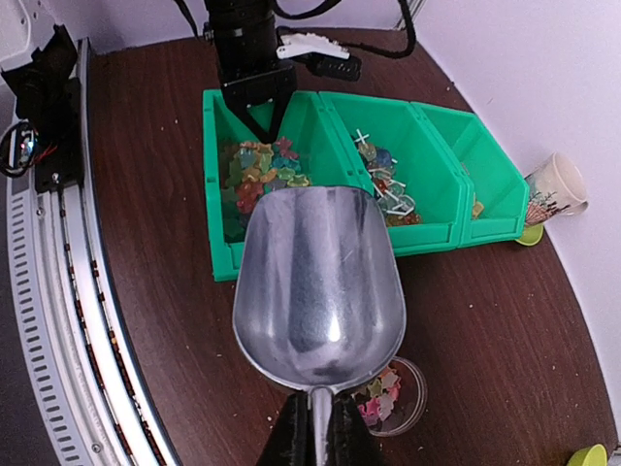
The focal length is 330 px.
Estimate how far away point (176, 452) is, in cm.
25.9
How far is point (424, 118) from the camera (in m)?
0.363
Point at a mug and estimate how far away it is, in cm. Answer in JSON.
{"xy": [557, 184], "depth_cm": 39.8}
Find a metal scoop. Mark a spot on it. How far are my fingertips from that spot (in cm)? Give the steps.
Where the fingertips would meet: at (320, 407), depth ≈ 9.2 cm
Metal scoop: at (320, 308), depth ≈ 10.6 cm
Forward = object depth - fingertip depth = 10.6 - 9.2 = 1.4 cm
Right of the fingertips ≈ 0.0 cm
Down from the fingertips ≈ -2.9 cm
Total distance = √(forward² + right² + down²) = √(1.4² + 0.0² + (-2.9)²) = 3.2 cm
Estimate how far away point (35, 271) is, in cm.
27.9
